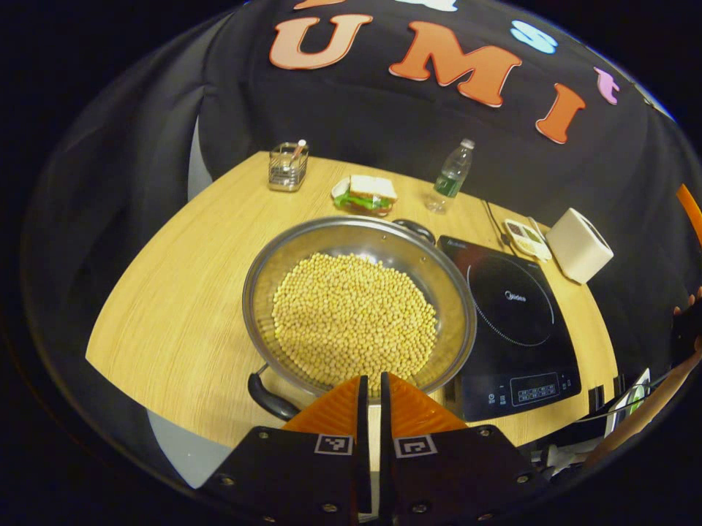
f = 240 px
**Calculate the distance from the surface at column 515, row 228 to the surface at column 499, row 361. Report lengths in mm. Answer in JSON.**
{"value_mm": 476}

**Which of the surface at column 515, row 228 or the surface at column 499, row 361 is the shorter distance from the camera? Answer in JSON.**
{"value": "surface at column 499, row 361"}

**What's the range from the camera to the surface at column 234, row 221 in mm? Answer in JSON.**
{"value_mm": 395}

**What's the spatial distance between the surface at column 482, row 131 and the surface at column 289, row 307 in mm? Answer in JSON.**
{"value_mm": 768}

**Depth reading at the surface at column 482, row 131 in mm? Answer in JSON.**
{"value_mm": 531}

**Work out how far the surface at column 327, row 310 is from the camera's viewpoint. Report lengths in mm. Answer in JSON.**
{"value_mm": 265}

